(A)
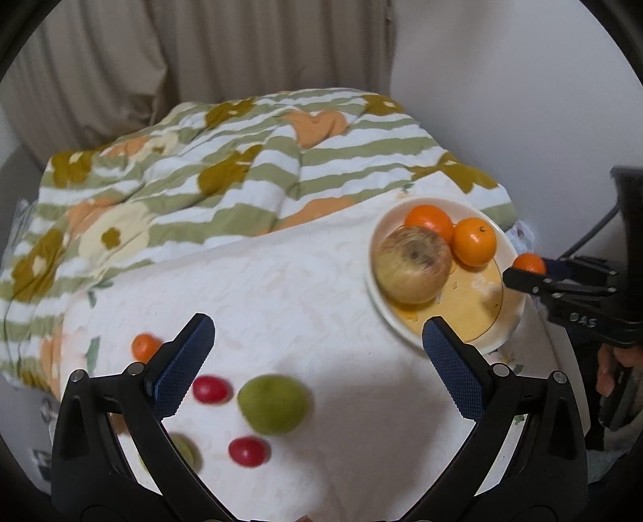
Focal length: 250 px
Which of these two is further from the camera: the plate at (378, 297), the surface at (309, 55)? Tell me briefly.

Probably the surface at (309, 55).

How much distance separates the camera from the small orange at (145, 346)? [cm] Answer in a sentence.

It's 18.8 centimetres away.

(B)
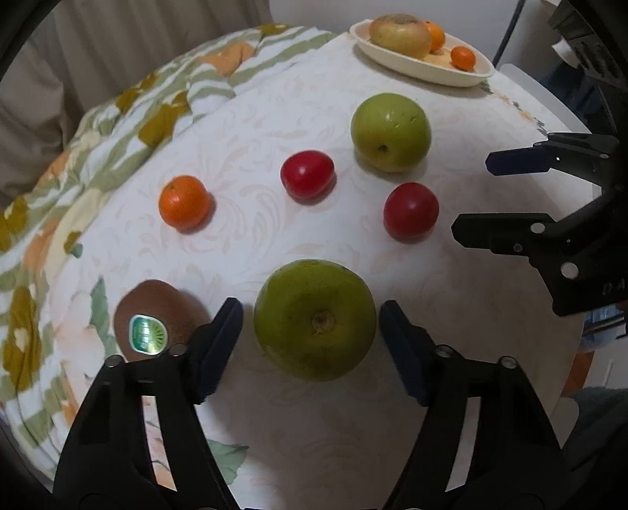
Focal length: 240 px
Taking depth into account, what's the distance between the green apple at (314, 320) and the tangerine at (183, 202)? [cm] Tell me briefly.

About 10.8 centimetres.

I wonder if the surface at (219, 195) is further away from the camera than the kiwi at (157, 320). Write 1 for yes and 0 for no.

1

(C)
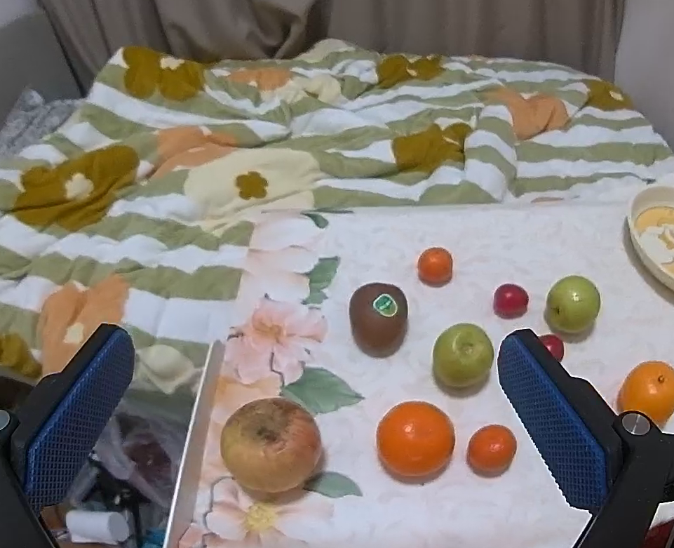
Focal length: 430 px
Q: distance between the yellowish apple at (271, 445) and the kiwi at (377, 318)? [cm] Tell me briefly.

Roughly 14.7 centimetres in a straight line.

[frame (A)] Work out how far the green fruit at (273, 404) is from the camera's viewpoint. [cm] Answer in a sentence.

I'd say 15.2 centimetres.

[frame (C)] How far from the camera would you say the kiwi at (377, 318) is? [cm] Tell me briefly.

Somewhere near 37.1 centimetres.

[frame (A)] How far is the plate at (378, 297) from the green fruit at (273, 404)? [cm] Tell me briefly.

Around 12.6 centimetres, point to point.

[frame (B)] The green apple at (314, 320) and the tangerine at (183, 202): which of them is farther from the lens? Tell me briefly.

Looks like the tangerine.

